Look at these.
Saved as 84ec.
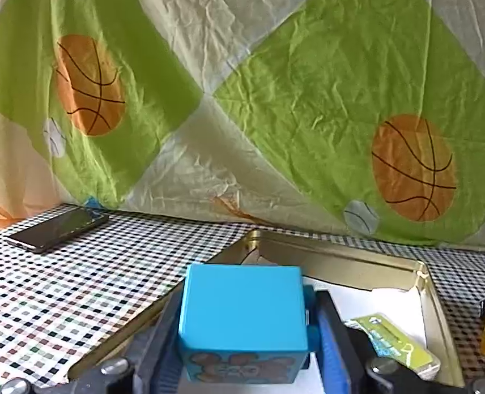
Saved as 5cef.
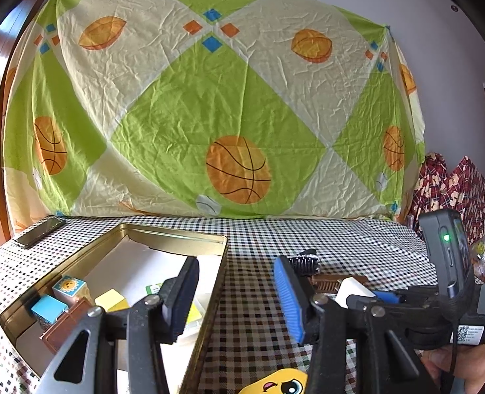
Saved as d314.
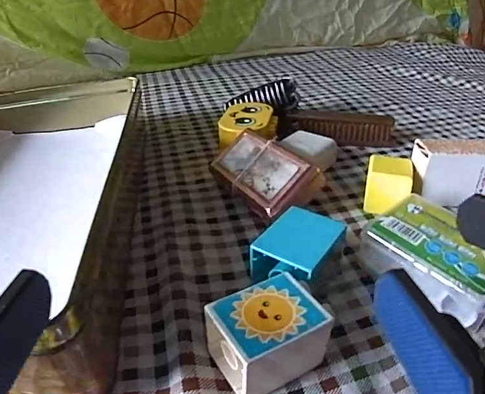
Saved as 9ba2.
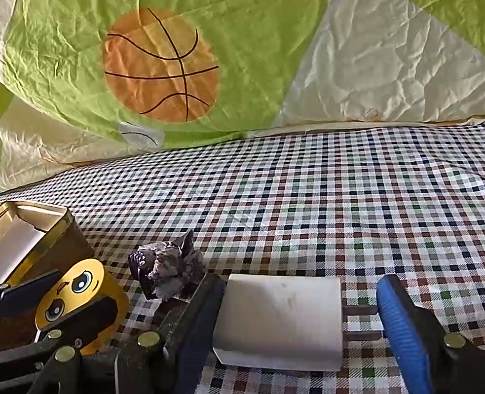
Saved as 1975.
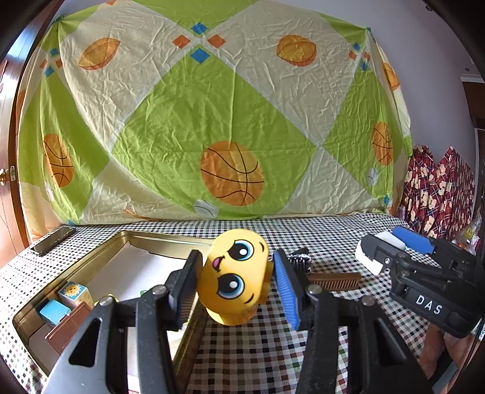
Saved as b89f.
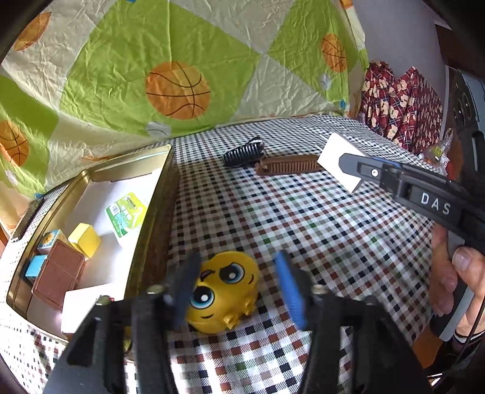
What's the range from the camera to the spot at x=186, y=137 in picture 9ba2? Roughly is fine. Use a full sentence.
From the lens, the spot at x=186, y=137 in picture 9ba2 is about 41 cm away.
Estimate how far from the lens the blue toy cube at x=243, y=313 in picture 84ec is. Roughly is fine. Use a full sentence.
The distance between the lens and the blue toy cube at x=243, y=313 in picture 84ec is 10 cm.
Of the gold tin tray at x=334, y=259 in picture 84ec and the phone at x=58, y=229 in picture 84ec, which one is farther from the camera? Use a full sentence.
Of the phone at x=58, y=229 in picture 84ec and the gold tin tray at x=334, y=259 in picture 84ec, the one farther from the camera is the phone.
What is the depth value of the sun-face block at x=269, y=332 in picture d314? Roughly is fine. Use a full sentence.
The sun-face block at x=269, y=332 in picture d314 has a depth from the camera of 13 cm.
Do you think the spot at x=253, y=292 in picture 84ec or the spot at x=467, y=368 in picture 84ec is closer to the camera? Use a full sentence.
In the depth comparison of the spot at x=253, y=292 in picture 84ec and the spot at x=467, y=368 in picture 84ec, the closer one is the spot at x=253, y=292 in picture 84ec.
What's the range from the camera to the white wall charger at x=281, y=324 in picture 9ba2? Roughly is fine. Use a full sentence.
The white wall charger at x=281, y=324 in picture 9ba2 sits 10 cm from the camera.
